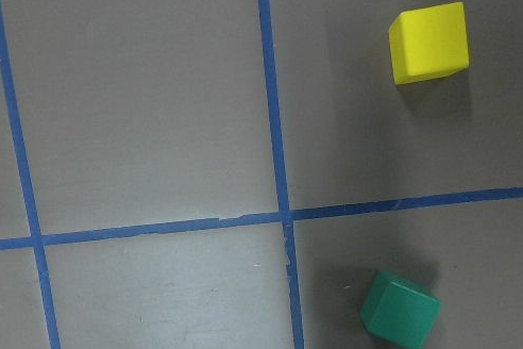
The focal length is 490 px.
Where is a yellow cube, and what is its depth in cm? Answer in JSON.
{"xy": [427, 38], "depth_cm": 38.7}
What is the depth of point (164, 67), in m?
0.443
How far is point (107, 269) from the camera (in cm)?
47.4
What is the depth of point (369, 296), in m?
0.460
